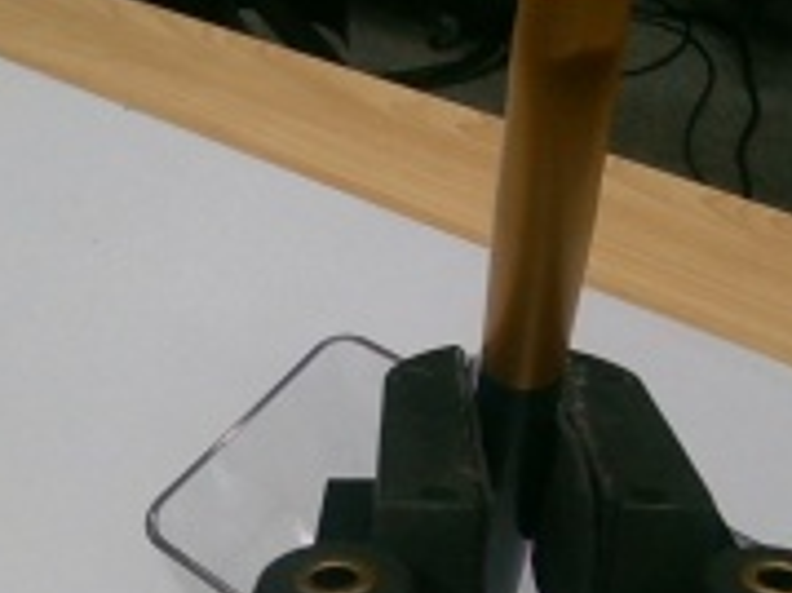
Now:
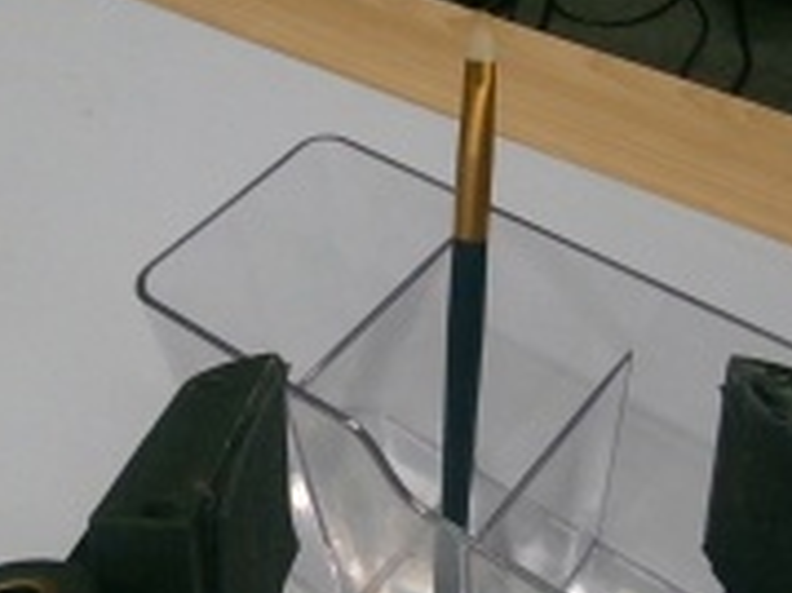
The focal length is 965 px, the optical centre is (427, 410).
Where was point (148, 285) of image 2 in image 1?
[159, 522]
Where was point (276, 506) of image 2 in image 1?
on the gripper
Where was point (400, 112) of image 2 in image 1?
[411, 234]
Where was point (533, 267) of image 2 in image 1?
hidden
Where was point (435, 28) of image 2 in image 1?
[448, 134]
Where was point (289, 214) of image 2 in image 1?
[305, 419]
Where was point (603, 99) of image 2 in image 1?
[623, 209]
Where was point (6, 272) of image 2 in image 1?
[11, 420]
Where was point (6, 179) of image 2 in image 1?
[11, 315]
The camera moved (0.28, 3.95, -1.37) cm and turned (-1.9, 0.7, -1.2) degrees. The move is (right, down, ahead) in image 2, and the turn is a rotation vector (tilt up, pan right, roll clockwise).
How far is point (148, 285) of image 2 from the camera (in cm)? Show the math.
Same point in image 1: (159, 522)
Lens distortion: small
With the camera's turn undone = (159, 522) rotated by (1.9, -0.7, 1.2) degrees = (145, 484)
Shift in y = 484 - 285 = 199 px
Pixels from centre = 484 - 410 = 74 px
Depth = (focal length × move down - pixels from centre × move ahead) / shift = (965 × 3.95 - 74 × (-1.37)) / 199 = (3811.75 - (-101.38)) / 199 = 3913.13 / 199 = 19.7 cm
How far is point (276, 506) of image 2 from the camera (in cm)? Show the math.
Same point in image 1: it moves with the camera, so can't triangulate
Estimated depth ≈ 9.7 cm
